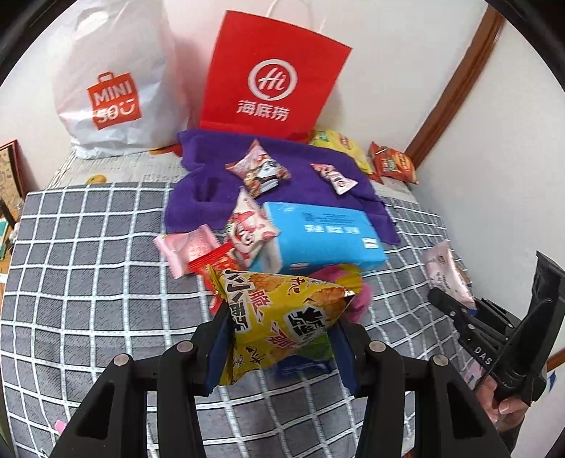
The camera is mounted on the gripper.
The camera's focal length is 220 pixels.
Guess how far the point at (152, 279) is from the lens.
Its depth is about 20.7 centimeters.
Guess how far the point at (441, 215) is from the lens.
Its depth is about 61.2 centimeters.
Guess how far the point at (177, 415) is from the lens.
Its depth is about 3.8 centimeters.
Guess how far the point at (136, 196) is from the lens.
Its depth is about 25.9 centimeters.
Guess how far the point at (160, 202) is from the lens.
Its depth is about 26.8 centimeters.
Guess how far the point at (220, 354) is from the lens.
Its depth is about 7.6 centimeters.
